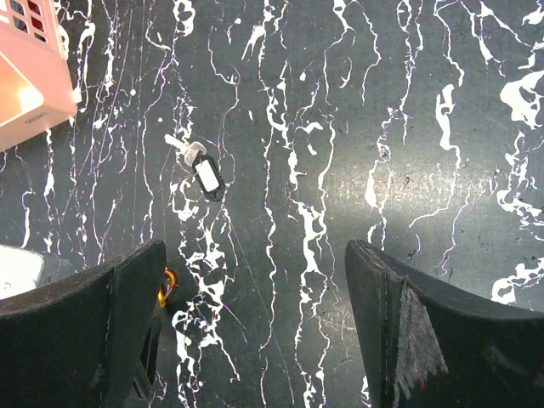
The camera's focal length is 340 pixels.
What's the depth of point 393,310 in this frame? 94 millimeters
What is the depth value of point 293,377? 302 millimeters
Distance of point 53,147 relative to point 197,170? 202 millimeters
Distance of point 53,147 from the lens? 397 millimeters
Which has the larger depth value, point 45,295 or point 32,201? point 32,201
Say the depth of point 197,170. 333 millimeters
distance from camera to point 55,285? 89 millimeters
